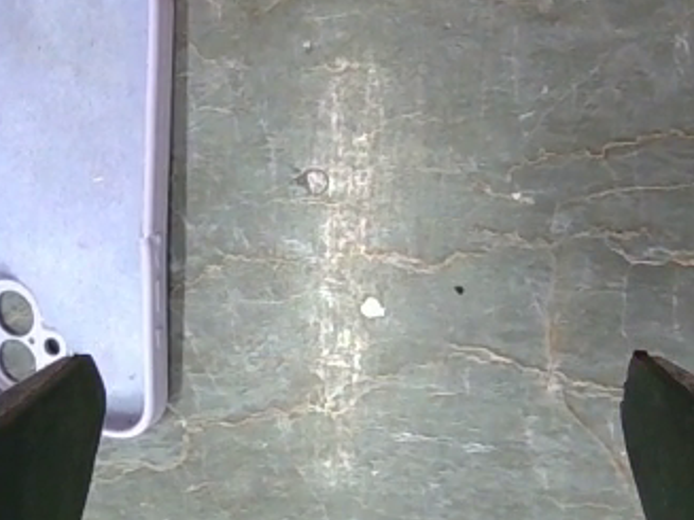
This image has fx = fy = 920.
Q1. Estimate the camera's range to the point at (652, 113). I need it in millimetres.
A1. The camera is 236mm from the point at (652, 113).

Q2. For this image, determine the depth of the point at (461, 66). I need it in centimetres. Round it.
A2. Approximately 25cm.

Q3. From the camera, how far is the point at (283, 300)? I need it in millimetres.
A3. Roughly 282mm.

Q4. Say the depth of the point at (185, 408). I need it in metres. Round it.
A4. The camera is 0.30m from the point at (185, 408).

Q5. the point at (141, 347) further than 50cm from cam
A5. Nope

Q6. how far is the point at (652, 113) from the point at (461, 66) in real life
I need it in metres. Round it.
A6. They're about 0.05m apart.

